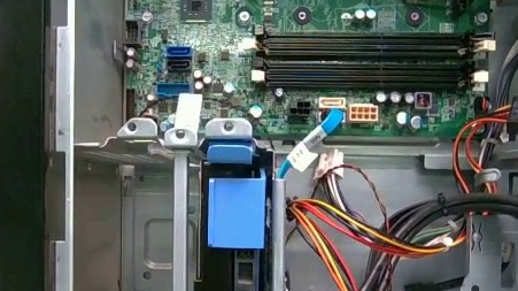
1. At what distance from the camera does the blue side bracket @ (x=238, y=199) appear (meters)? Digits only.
0.169
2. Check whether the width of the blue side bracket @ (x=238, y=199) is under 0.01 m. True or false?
false
